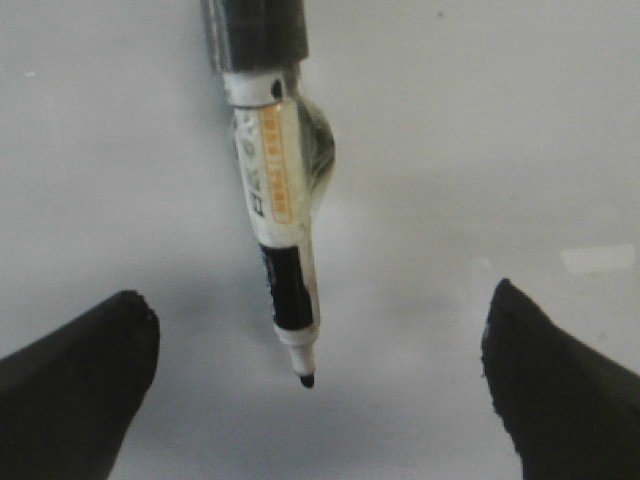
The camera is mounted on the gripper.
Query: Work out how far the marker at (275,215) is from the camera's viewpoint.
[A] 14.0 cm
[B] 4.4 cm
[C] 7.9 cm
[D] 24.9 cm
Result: A
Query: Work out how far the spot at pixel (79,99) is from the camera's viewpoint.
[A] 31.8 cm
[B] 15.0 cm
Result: B
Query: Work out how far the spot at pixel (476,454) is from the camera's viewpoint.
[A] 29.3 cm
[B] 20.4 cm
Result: B
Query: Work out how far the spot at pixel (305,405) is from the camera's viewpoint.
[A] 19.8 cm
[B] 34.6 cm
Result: A
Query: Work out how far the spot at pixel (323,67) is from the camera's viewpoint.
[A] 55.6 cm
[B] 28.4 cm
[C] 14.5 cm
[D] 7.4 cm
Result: C
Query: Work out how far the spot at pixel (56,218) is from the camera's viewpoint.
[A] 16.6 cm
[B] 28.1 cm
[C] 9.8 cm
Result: A
